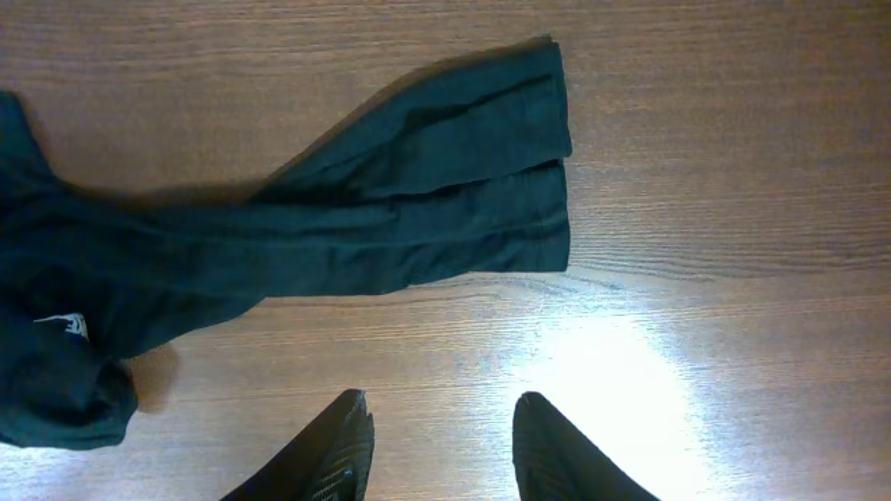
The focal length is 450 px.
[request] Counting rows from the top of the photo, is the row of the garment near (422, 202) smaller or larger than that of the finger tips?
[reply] smaller
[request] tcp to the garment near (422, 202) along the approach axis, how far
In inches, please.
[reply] 9.0
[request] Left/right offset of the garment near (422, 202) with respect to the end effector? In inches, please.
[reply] left 0.6
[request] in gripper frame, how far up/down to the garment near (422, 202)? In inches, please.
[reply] down 1.2
